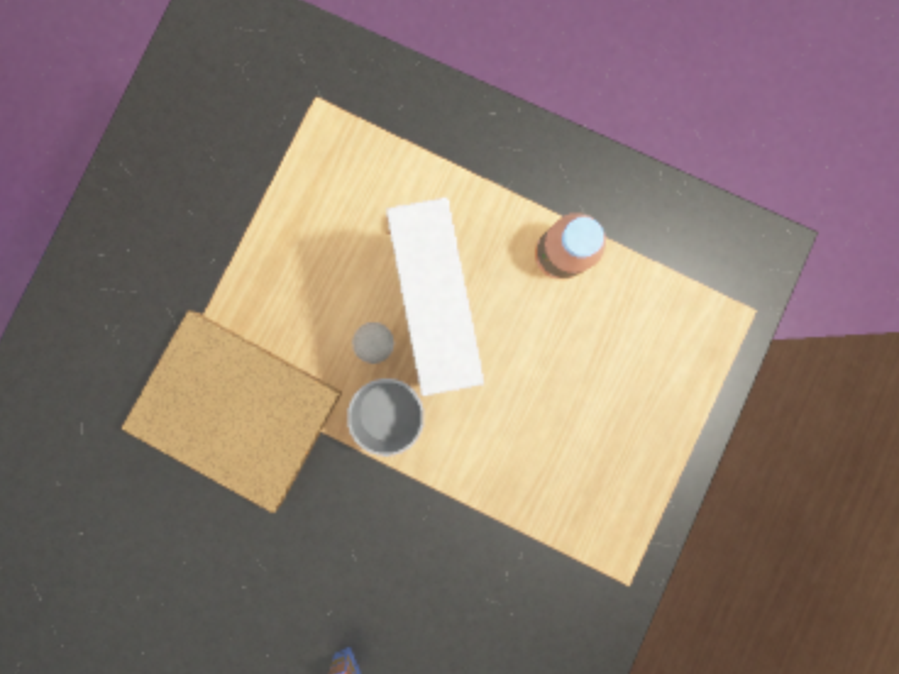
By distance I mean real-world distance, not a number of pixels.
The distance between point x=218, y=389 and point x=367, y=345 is 0.132m.
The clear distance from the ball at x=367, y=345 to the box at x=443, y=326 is 0.016m.
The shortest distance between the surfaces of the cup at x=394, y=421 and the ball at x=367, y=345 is 0.015m.
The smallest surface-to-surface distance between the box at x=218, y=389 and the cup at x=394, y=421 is 0.015m.
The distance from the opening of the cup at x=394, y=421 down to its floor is 0.060m.
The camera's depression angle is 87°.
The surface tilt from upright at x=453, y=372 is 90°.
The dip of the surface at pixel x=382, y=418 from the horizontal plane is 0°.
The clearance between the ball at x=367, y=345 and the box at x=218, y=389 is 0.034m.
